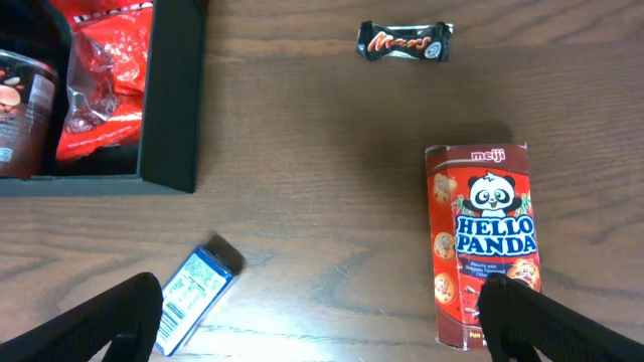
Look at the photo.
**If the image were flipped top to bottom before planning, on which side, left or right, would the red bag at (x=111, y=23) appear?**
left

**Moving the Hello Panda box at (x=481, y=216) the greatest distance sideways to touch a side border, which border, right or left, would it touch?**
left

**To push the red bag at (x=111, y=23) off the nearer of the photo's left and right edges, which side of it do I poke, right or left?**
right

